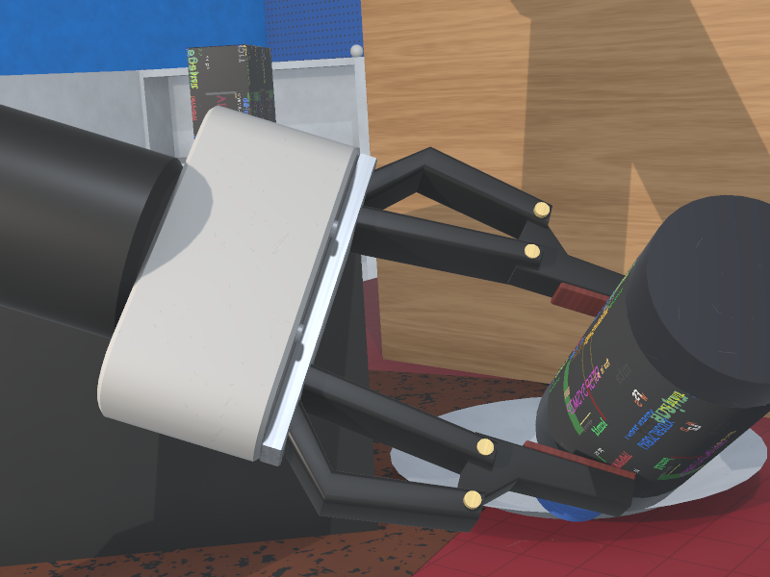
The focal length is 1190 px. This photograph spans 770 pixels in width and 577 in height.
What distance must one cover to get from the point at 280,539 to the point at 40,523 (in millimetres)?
147

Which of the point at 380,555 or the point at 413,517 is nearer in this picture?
the point at 413,517

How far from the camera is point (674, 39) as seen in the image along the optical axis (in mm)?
939

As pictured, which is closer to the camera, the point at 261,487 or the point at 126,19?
the point at 261,487

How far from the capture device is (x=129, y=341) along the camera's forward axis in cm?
30.9

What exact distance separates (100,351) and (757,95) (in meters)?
0.52

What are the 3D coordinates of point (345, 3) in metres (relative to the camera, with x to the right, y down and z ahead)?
(-0.151, -1.076, 4.505)

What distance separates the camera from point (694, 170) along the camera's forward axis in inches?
37.26

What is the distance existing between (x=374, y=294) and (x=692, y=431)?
127.4 cm

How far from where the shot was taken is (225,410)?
12.10 inches

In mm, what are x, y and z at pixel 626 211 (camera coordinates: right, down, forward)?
(201, -64, 994)

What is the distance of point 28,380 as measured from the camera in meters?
0.72

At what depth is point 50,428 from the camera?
722mm

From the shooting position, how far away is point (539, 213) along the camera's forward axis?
1.157 feet

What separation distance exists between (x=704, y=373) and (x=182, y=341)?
131 millimetres

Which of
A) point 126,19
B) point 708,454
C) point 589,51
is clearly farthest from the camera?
point 126,19

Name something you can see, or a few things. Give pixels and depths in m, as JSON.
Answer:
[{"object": "bottle", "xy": [671, 354], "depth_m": 0.271}]

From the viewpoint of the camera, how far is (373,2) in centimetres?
113.7
